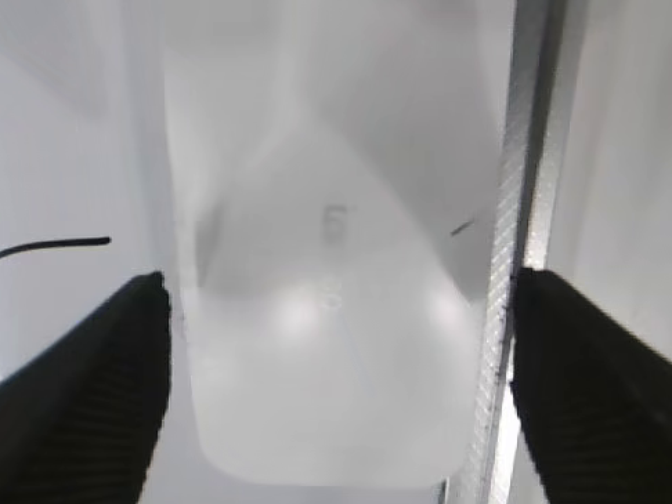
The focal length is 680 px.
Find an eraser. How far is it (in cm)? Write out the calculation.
Location: (335, 187)
Opposite edges: (173, 178), (498, 178)
Size in the image = 498 - 173 = 325 px
Real size ≈ 6.3 cm
Distance = focal length · real size / size in the image = 680 · 6.3 / 325 = 13.2 cm
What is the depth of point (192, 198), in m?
0.134
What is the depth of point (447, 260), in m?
0.134
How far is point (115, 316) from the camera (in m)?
0.100
